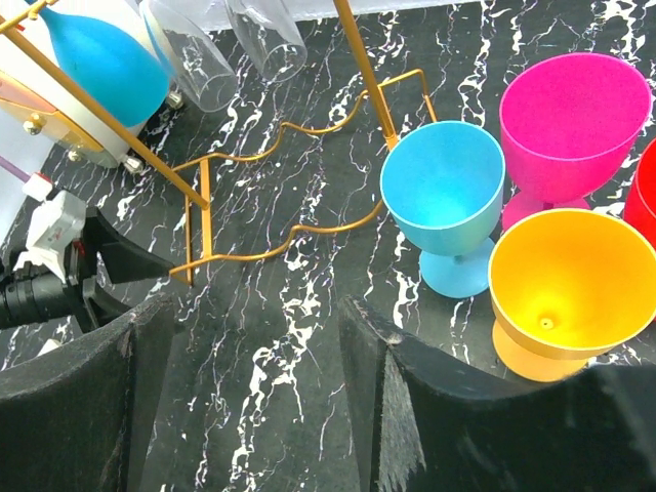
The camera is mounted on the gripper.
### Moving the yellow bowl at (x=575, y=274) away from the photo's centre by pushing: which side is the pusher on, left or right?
Left

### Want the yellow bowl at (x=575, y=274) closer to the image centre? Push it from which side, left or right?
Right

